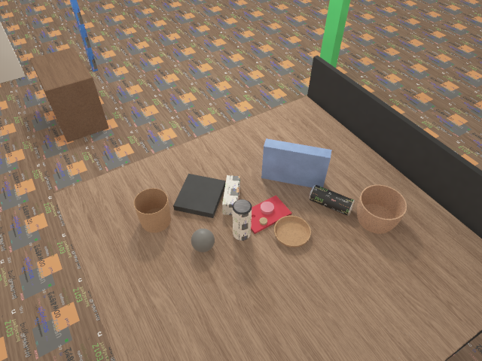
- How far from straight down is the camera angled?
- 42 degrees
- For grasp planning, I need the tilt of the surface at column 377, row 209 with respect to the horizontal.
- 1 degree
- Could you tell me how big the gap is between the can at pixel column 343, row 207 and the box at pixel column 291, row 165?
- 1.7 cm
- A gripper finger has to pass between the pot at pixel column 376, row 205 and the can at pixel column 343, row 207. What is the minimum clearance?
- 0.9 cm
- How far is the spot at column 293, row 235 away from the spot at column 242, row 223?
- 17.5 cm
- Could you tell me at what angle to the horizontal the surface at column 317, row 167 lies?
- 90 degrees
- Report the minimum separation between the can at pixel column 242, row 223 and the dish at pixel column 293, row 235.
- 6.8 cm
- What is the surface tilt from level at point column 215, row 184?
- 0 degrees
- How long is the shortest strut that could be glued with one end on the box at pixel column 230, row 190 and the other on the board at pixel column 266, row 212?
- 0.8 cm
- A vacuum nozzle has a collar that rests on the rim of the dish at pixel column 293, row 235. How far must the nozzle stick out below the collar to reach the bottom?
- 1.5 cm
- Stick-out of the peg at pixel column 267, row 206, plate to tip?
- 1.2 cm
